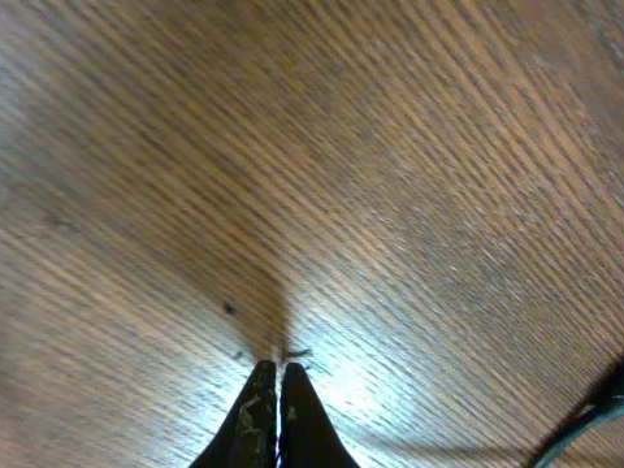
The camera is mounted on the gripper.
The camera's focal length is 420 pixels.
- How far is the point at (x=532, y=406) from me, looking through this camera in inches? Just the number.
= 4.9
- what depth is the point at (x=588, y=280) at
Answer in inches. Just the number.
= 4.3
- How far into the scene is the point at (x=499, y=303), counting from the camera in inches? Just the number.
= 4.3
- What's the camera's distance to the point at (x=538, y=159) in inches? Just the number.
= 3.7
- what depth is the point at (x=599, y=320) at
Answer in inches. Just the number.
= 4.6
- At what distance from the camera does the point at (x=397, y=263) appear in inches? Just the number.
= 3.9
